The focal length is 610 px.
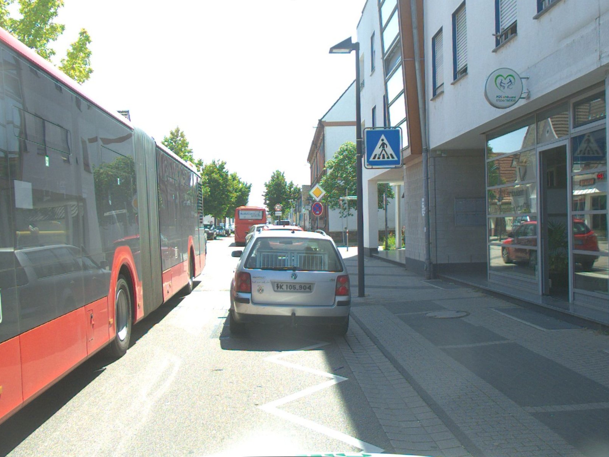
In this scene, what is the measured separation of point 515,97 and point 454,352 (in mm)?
4344

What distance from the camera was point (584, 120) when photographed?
9.19 metres

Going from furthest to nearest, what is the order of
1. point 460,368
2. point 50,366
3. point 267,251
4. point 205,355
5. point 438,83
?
point 438,83, point 267,251, point 205,355, point 460,368, point 50,366

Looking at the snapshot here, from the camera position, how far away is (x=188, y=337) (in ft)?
28.7

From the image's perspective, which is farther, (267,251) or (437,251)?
(437,251)

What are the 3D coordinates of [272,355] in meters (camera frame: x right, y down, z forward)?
(-0.40, 1.52, 7.74)

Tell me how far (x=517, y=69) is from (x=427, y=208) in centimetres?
599

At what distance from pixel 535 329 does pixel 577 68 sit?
336 cm

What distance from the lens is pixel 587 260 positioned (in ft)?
31.0

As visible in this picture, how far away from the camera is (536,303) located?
1007cm

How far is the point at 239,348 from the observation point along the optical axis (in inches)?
308

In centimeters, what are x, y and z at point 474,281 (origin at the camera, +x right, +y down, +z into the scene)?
(361, 107, 1319)

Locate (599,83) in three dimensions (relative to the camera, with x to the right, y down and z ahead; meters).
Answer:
(4.10, -1.92, 8.63)

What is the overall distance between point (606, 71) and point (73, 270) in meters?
6.75

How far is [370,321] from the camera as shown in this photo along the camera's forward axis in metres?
10.0

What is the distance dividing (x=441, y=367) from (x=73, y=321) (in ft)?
12.5

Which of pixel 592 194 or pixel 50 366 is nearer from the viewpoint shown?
pixel 50 366

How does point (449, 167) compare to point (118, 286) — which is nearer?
point (118, 286)

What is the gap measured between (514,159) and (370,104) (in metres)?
12.8

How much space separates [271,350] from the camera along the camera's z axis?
307 inches

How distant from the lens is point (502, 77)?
9.69 meters

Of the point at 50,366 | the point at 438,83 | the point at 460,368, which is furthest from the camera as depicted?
the point at 438,83

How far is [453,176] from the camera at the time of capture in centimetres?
1592
